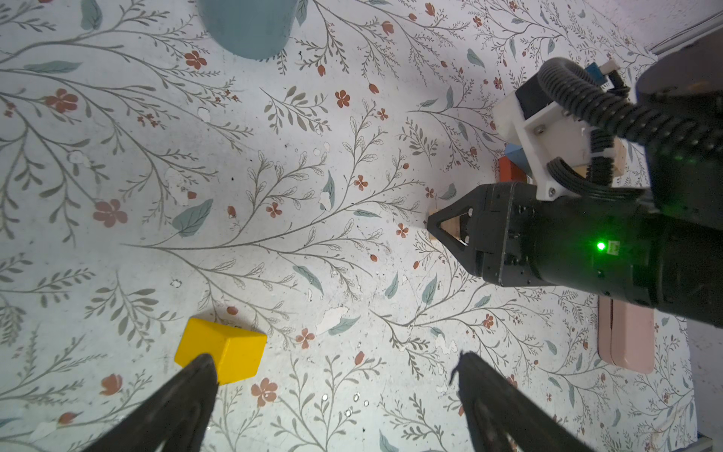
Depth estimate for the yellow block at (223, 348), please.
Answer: 164 millimeters
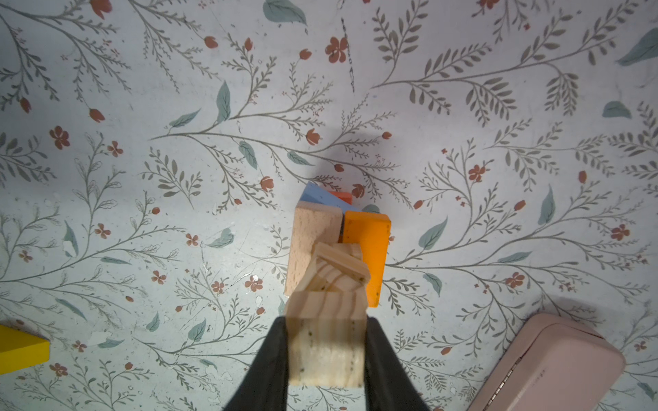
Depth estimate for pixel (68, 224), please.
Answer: 211 millimeters
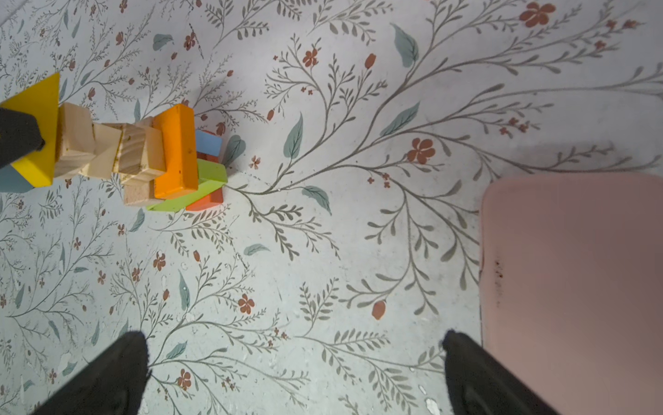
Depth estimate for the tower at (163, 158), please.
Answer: 199 millimeters
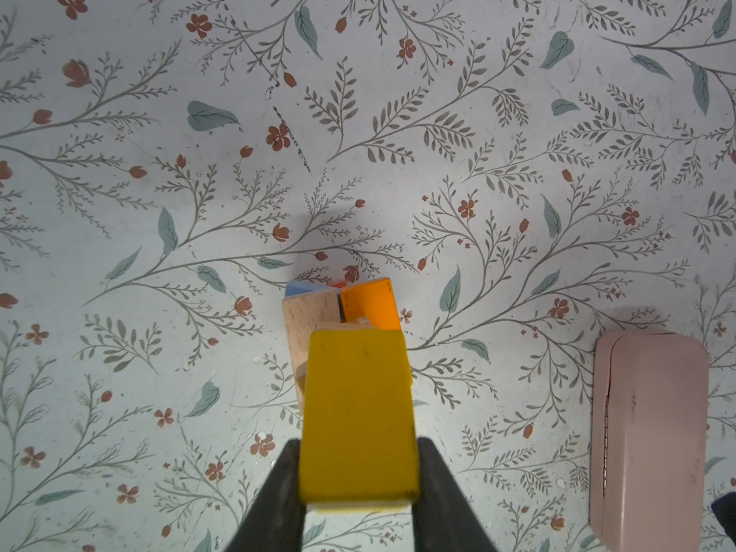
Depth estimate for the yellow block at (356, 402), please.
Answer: 89 millimeters
